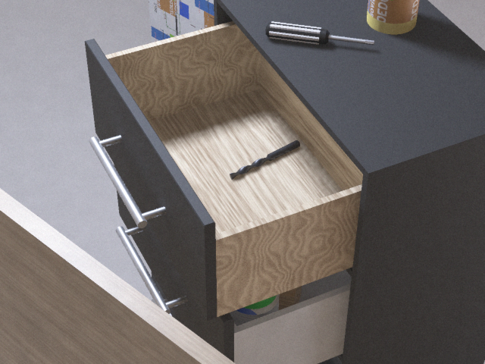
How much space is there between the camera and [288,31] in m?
1.18

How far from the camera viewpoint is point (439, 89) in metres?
1.13

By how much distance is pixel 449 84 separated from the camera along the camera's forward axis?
1.14m

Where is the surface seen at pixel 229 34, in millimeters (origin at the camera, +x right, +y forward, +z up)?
(-17, 1295, 186)

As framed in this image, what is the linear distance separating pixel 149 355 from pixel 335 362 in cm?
51.9

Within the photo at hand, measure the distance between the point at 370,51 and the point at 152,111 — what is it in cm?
30.1

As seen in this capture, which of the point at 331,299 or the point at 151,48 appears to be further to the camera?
the point at 151,48

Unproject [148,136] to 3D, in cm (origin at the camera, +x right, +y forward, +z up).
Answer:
(-10.0, 108.5, 4.8)

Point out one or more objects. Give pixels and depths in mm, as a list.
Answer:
- screwdriver [305,34]: 1181 mm

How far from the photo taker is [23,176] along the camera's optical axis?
2.95 metres

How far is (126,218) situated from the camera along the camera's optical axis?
1.39 meters

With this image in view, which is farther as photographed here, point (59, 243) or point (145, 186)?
point (145, 186)

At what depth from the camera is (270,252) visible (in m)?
1.06

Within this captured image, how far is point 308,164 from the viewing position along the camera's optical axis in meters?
1.27

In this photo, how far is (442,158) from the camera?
1.07 m

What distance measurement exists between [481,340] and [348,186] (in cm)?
31.1

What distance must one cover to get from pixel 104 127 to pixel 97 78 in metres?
0.07
